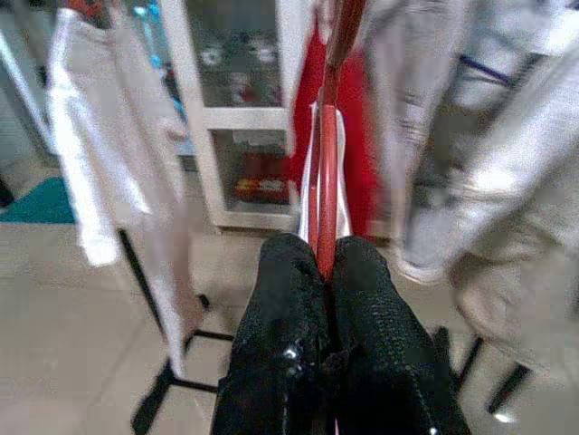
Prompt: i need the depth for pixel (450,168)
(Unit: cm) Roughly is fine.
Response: approx. 38 cm

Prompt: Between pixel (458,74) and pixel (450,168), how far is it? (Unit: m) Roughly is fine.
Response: approx. 0.09 m

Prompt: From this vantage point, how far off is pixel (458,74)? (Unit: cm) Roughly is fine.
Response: approx. 36 cm

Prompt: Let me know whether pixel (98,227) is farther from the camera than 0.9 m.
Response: no

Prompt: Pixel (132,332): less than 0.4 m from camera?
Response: no

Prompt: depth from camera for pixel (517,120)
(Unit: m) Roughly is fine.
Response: approx. 0.31 m

